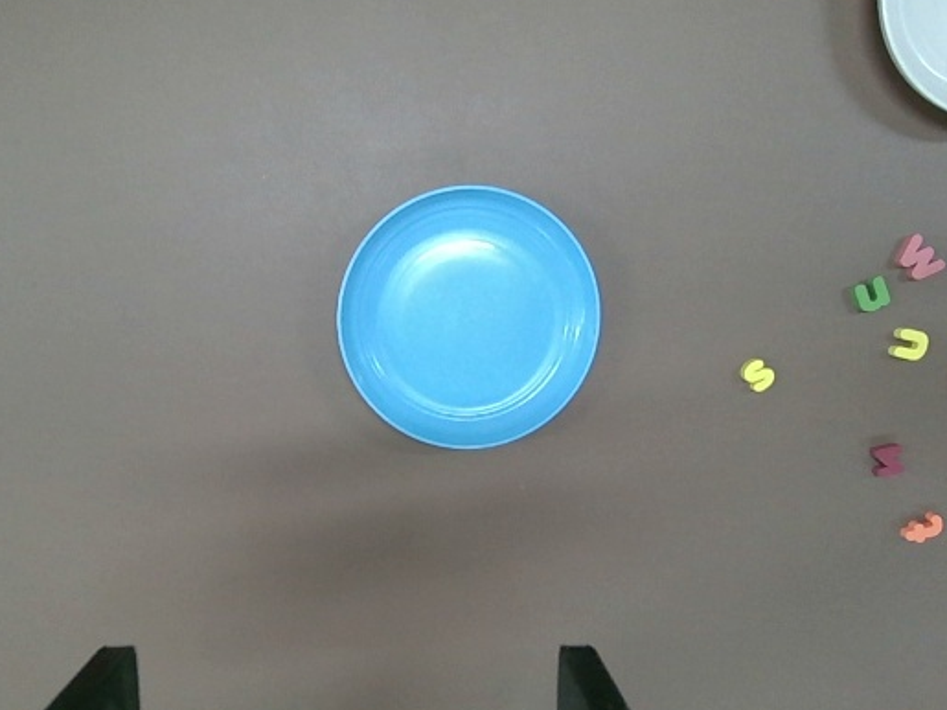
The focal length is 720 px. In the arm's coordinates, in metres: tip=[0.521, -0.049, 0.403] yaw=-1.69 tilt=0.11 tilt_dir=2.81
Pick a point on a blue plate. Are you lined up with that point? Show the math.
Blue plate: pixel (469, 309)
Where the gripper would land: (394, 369)
Gap right in the image ≈ 0.059 m
Gap up in the image ≈ 0.045 m
Image right, in the arm's axes = (cos(yaw), sin(yaw)) = (cos(-1.69), sin(-1.69)) = (-0.119, -0.993)
Image up, in the arm's axes = (-sin(yaw), cos(yaw)) = (0.993, -0.119)
Move = gap right × image right + gap up × image up = 0.059 × (-0.119, -0.993) + 0.045 × (0.993, -0.119) = (0.038, -0.064) m
Target = tip + move = (0.521, -0.049) + (0.038, -0.064) = (0.559, -0.113) m
Length of the move = √(0.038² + (-0.064)²) = 0.074 m
Lined up (within 0.02 m)? 0.074 ≥ 0.02, so no
